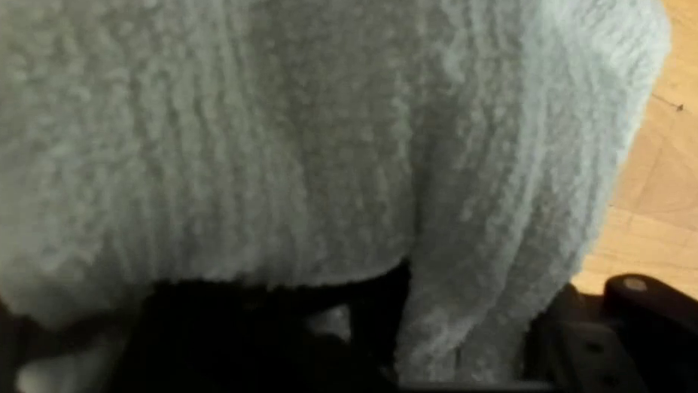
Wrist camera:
> what depth is the towel located at [254, 108] at
A: 10.2cm
B: 2.3cm
C: 4.8cm
D: 21.5cm
A: 10.2cm
> Looking at this photo, what's the depth of point [308, 233]?
A: 6.8cm
B: 10.8cm
B: 10.8cm
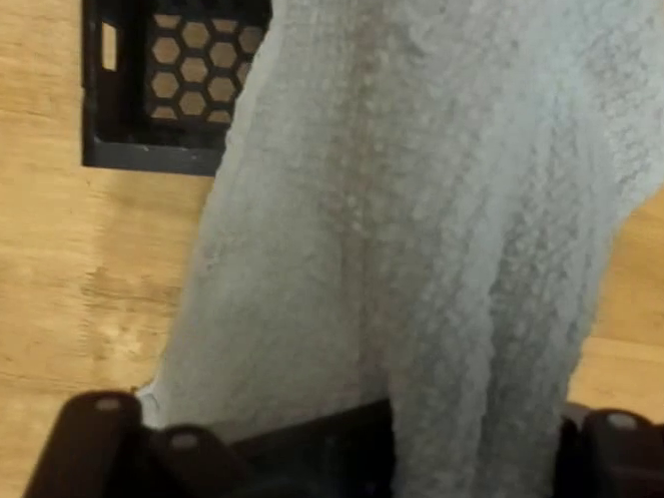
> what depth is the towel located at [453, 170] at
A: 19.1cm
B: 13.1cm
B: 13.1cm
> Looking at this photo, what's the depth of the crate located at [152, 157]?
A: 27.7cm
B: 14.2cm
A: 27.7cm
